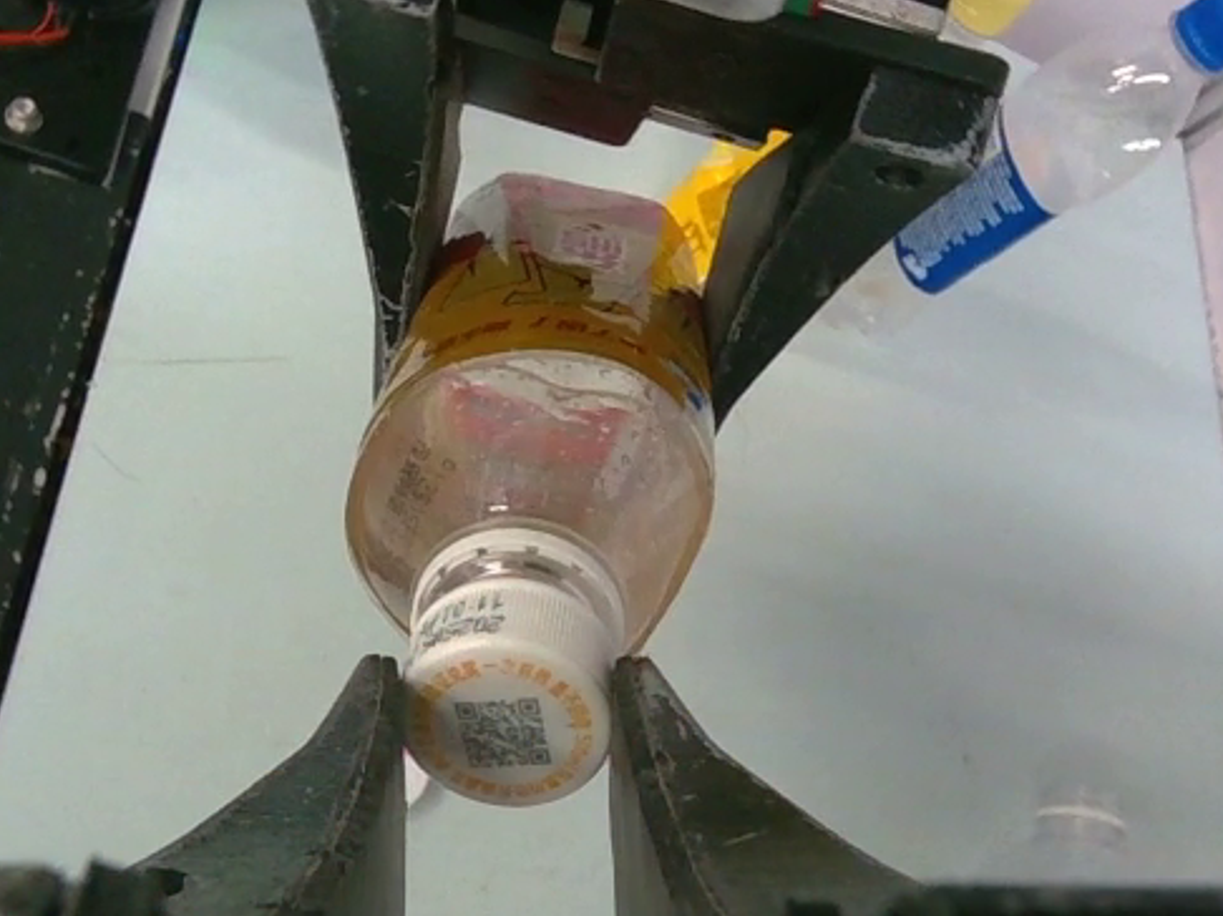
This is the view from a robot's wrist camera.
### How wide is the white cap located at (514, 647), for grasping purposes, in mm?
Approximately 24 millimeters.

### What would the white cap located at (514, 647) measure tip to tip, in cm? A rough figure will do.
around 4 centimeters

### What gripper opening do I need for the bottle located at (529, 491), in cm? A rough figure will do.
6 centimeters wide.

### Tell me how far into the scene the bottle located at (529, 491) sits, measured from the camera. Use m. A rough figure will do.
About 0.16 meters.

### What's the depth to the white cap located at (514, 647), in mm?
The camera is 132 millimeters from the white cap located at (514, 647).

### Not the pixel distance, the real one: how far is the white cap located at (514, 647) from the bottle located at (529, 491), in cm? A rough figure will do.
Close to 4 centimeters.

